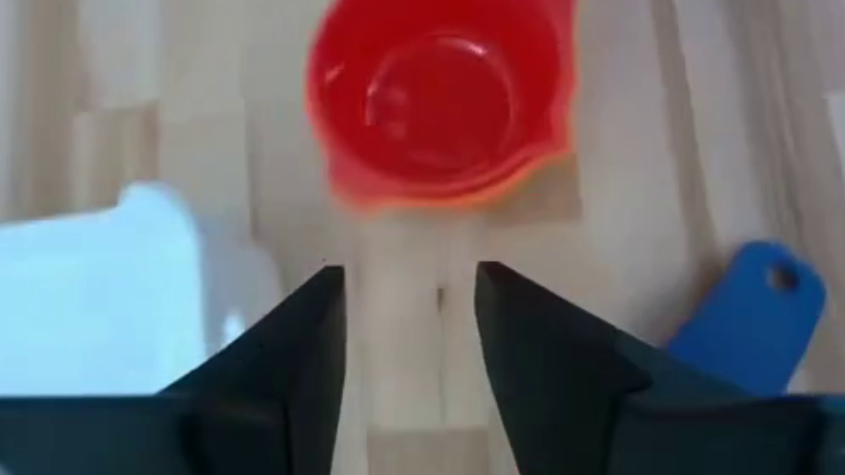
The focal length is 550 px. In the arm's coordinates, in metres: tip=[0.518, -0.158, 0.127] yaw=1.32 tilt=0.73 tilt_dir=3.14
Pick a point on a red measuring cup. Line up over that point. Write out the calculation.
Red measuring cup: at (438, 83)
Spot straight below the gripper: (450, 342)
Offset right in the picture ≈ 0.004 m
Offset up in the picture ≈ 0.099 m
Picture right, in the arm's axes = (cos(yaw), sin(yaw)) = (cos(1.32), sin(1.32)) = (0.248, 0.969)
Picture up, in the arm's axes = (-sin(yaw), cos(yaw)) = (-0.969, 0.248)
Move = offset right × picture right + offset up × picture up = 0.004 × (0.248, 0.969) + 0.099 × (-0.969, 0.248) = (-0.095, 0.028) m
Goal = tip + move = (0.518, -0.158) + (-0.095, 0.028) = (0.423, -0.130) m
Distance to move = √((-0.095)² + 0.028²) = 0.099 m
Lined up to begin with (within 0.02 m)? 0.099 ≥ 0.02, so no
